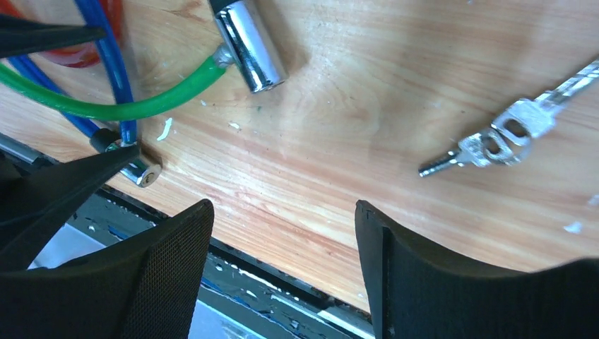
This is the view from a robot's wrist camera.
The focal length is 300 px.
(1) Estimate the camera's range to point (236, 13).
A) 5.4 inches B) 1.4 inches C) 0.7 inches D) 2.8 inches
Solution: A
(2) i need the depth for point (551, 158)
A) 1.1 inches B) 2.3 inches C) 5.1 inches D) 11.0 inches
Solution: C
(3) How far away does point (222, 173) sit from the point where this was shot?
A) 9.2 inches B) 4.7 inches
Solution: A
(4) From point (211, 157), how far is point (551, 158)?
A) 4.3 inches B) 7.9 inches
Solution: B
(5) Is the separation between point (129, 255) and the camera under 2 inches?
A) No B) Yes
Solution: A
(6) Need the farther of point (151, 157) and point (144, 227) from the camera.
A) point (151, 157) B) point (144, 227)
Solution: B
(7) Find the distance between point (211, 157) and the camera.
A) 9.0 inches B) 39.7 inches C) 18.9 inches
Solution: A
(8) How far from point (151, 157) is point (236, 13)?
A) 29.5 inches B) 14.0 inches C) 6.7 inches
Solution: C
